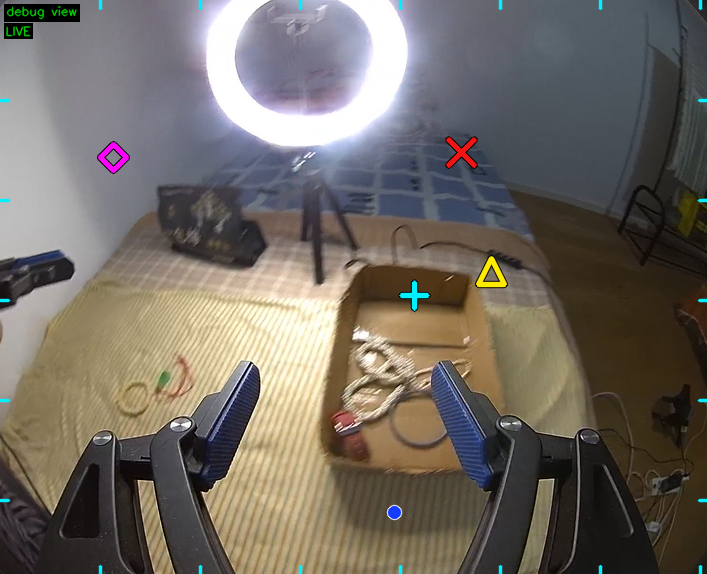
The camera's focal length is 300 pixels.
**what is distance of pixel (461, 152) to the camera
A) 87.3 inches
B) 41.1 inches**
B

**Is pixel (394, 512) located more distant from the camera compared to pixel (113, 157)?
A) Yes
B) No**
B

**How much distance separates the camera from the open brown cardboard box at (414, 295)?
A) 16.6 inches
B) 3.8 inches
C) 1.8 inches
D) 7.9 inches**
A

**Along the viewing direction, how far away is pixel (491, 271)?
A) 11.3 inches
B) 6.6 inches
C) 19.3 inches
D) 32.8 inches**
C

